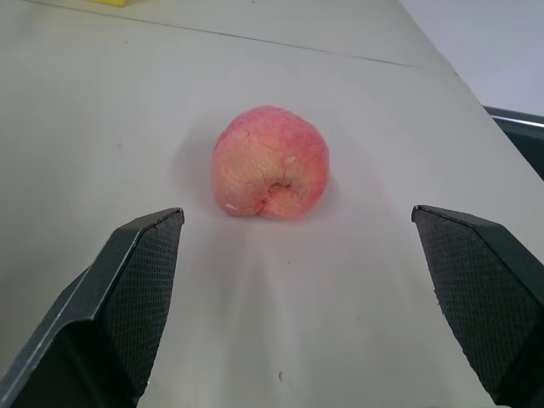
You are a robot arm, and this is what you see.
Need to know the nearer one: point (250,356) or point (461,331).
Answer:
point (461,331)
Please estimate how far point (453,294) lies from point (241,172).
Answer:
10.9 cm
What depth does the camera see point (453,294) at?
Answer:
8.1 cm
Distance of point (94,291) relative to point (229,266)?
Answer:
11.7 cm
